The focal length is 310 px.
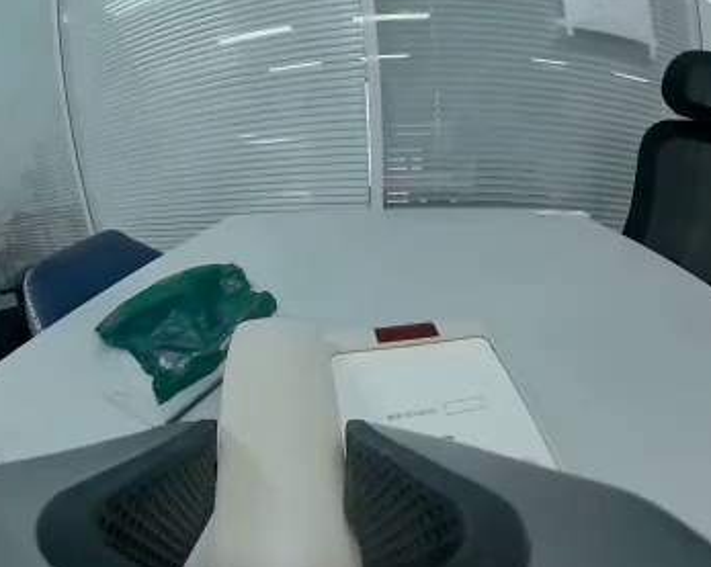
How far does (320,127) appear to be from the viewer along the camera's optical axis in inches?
30.39

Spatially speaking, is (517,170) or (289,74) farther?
(517,170)

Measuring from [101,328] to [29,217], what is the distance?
5.019ft

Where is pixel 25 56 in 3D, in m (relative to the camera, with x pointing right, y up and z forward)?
(-1.244, 0.934, 0.609)

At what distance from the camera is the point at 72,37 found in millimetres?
611

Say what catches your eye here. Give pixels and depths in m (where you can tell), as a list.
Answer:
- handset (279,439)
- bag (183,320): 0.221 m

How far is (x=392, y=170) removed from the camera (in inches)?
31.83

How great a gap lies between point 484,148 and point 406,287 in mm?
573

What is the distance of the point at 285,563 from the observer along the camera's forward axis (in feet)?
0.263

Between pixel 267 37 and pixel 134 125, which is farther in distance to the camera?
pixel 134 125

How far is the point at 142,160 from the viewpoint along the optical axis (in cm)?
81.7

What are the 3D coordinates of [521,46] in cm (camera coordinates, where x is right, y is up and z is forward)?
(44.6, 58.0, 65.0)

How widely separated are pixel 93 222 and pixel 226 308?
3.746ft

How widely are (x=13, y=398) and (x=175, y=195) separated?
33.23 inches

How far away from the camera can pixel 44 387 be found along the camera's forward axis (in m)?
0.193

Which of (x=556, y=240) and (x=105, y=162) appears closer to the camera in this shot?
(x=556, y=240)

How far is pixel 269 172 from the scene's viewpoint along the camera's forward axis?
32.59 inches

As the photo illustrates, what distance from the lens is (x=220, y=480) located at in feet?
0.311
